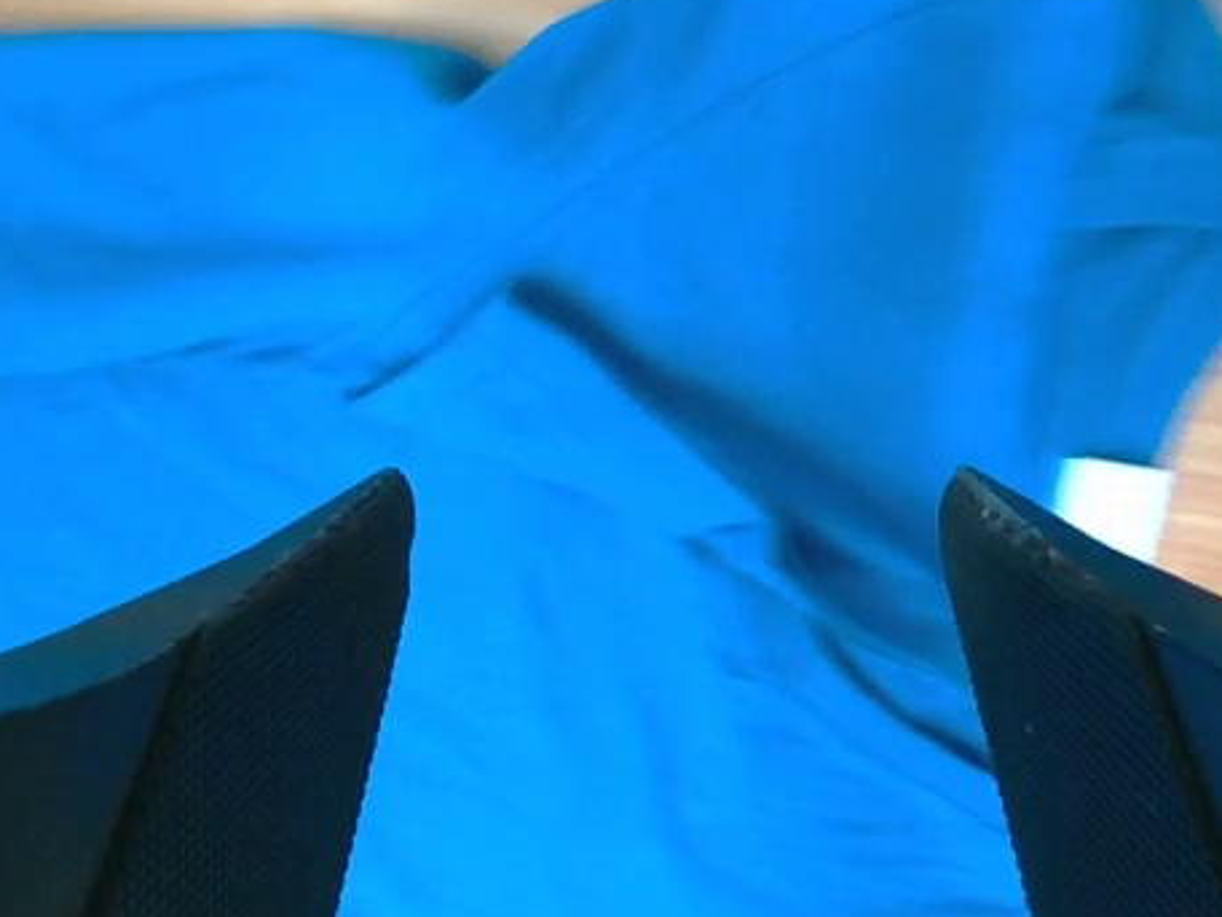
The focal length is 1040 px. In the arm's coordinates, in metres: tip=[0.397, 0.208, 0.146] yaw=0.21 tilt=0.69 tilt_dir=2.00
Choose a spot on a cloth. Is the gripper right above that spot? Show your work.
Cloth: at (893, 194)
Going straight down, the gripper lands at: (769, 352)
Gap right in the picture ≈ 0.030 m
Gap up in the picture ≈ 0.040 m
Picture right, in the arm's axes = (cos(yaw), sin(yaw)) = (cos(0.21), sin(0.21)) = (0.978, 0.208)
Picture up, in the arm's axes = (-sin(yaw), cos(yaw)) = (-0.208, 0.978)
Move = gap right * picture right + gap up * picture up = 0.030 * (0.978, 0.208) + 0.040 * (-0.208, 0.978) = (0.021, 0.045) m
Goal = tip + move = (0.397, 0.208) + (0.021, 0.045) = (0.418, 0.253) m
Length of the move = sqrt(0.021^2 + 0.045^2) = 0.050 m
Lined up (within 0.02 m)? 0.050 >= 0.02, so no
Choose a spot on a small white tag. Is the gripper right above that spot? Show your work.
Small white tag: at (1118, 502)
Going straight down, the gripper lands at: (769, 352)
Gap right in the picture ≈ 0.087 m
Gap up in the picture ≈ -0.036 m
Picture right, in the arm's axes = (cos(yaw), sin(yaw)) = (cos(0.21), sin(0.21)) = (0.978, 0.208)
Picture up, in the arm's axes = (-sin(yaw), cos(yaw)) = (-0.208, 0.978)
Move = gap right * picture right + gap up * picture up = 0.087 * (0.978, 0.208) + (-0.036) * (-0.208, 0.978) = (0.093, -0.017) m
Goal = tip + move = (0.397, 0.208) + (0.093, -0.017) = (0.490, 0.191) m
Length of the move = sqrt(0.093^2 + (-0.017)^2) = 0.095 m
Lined up (within 0.02 m)? 0.095 >= 0.02, so no
